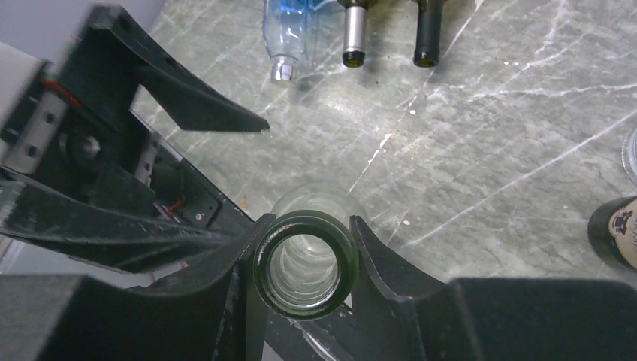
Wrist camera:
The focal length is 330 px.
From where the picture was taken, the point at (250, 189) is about 501 mm away.
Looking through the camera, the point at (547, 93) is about 372 mm away.
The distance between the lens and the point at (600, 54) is 358 mm.
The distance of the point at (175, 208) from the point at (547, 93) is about 550 mm.
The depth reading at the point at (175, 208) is 536 mm.
